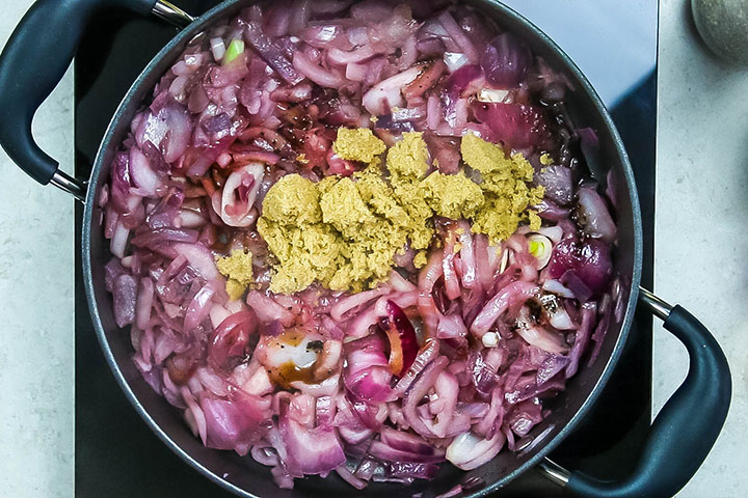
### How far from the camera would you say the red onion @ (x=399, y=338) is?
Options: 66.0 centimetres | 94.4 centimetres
66.0 centimetres

